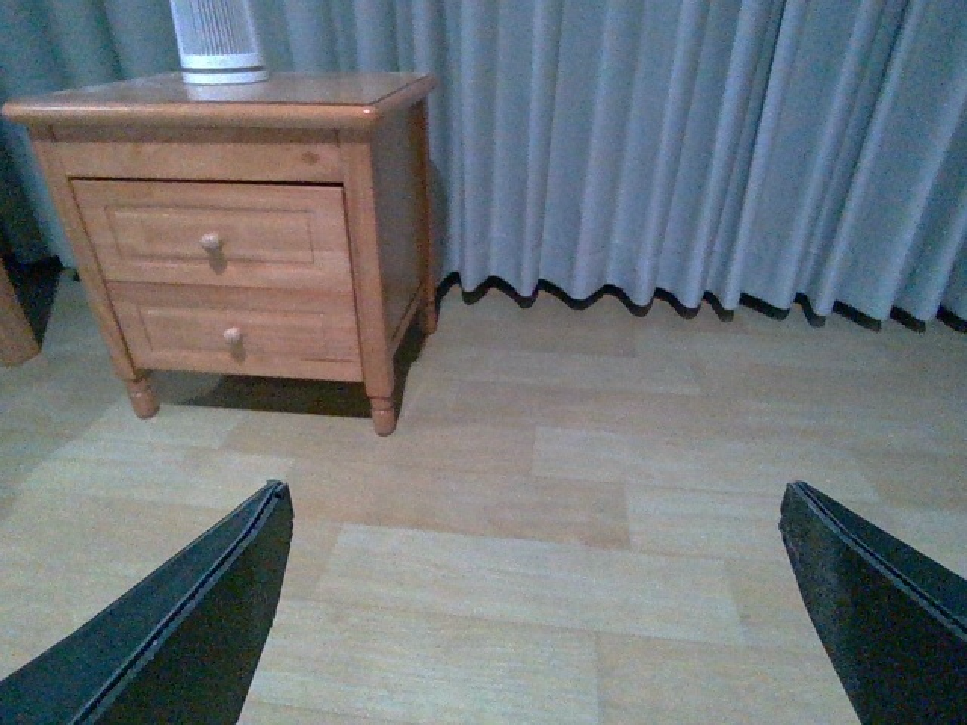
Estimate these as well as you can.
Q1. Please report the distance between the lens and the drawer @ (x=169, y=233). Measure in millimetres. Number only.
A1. 796

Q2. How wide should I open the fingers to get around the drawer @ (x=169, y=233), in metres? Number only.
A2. 0.138

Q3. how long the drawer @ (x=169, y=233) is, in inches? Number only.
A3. 14.0

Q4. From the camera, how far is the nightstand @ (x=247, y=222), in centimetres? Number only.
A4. 78.1

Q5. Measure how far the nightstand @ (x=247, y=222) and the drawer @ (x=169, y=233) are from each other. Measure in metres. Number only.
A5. 0.111

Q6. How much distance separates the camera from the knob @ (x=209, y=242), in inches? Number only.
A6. 31.3

